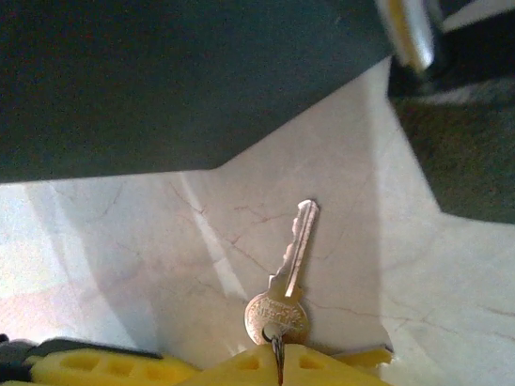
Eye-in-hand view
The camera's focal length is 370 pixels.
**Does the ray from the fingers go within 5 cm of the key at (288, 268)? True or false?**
true

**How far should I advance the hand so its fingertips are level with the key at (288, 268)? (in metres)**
0.010 m

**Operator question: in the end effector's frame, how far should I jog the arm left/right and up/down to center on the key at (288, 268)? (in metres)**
right: 0.002 m, up: 0.023 m

